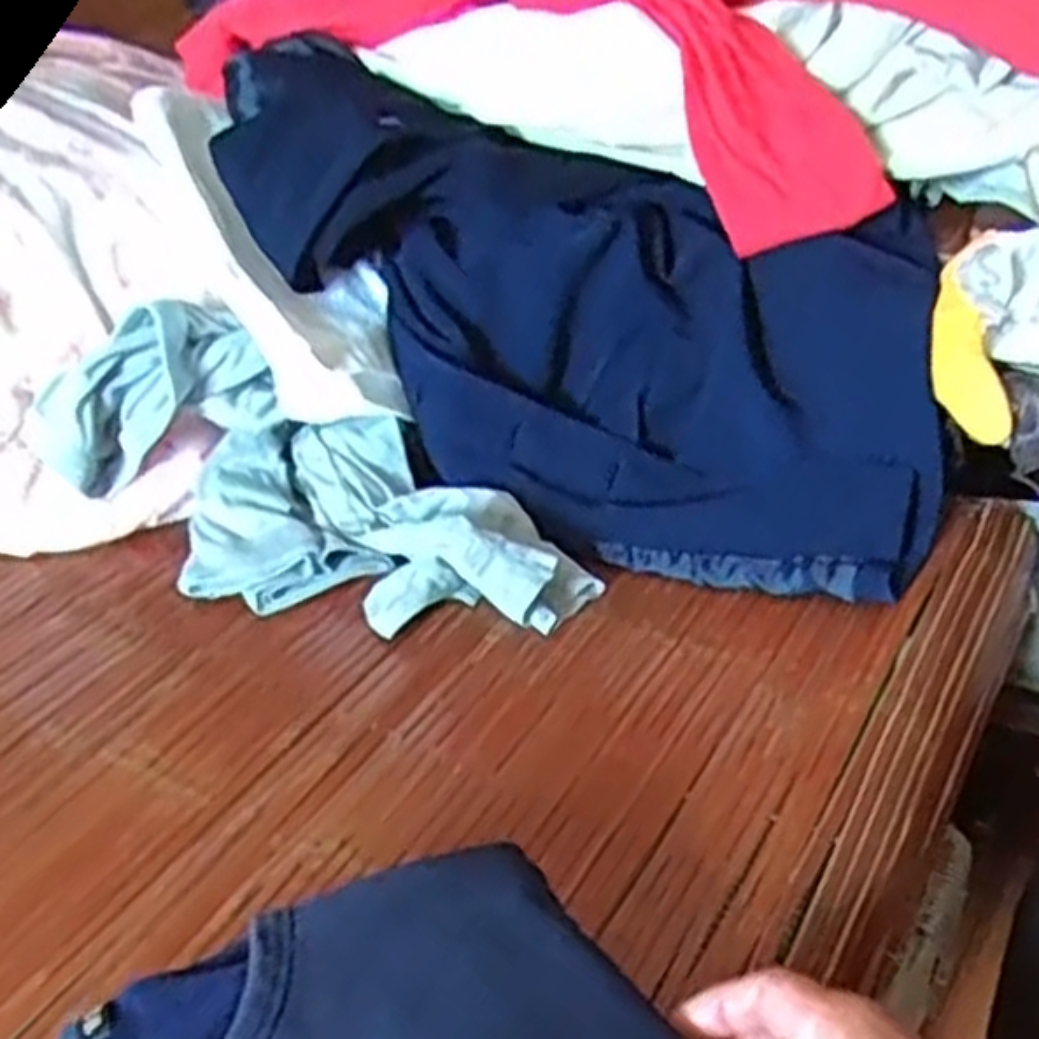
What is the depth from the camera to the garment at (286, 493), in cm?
73.8
